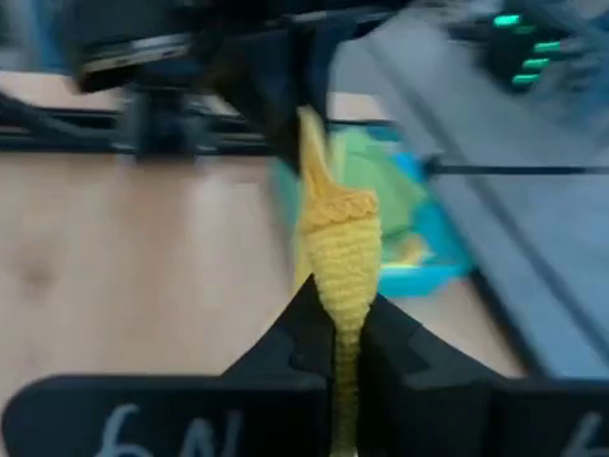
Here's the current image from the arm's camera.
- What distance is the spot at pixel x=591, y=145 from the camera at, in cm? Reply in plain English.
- The depth of the spot at pixel x=591, y=145 is 281.2 centimetres.
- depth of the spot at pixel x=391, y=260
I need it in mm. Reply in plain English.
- Relative to the camera, the spot at pixel x=391, y=260 sits at a depth of 457 millimetres.
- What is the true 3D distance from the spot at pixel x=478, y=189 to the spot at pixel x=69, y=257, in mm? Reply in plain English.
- Straight-line distance, the spot at pixel x=478, y=189 to the spot at pixel x=69, y=257: 2123 millimetres.
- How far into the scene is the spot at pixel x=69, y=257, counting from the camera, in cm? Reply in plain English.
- The z-distance from the camera to the spot at pixel x=69, y=257 is 41.4 centimetres.
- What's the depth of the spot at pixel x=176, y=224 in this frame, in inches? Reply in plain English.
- From where the picture was taken, the spot at pixel x=176, y=224 is about 18.9 inches away.
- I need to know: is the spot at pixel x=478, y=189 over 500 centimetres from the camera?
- nope
